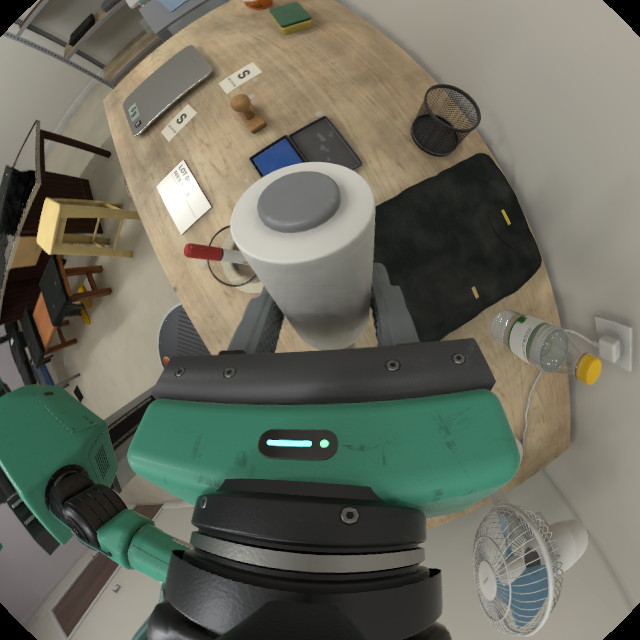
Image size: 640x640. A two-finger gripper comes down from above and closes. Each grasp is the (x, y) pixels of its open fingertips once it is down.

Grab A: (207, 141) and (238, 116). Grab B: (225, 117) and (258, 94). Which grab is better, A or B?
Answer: B

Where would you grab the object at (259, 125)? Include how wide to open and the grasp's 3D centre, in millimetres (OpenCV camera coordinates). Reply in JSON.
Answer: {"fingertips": [[231, 117], [258, 100]], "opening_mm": 51, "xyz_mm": [-118, -332, 296]}

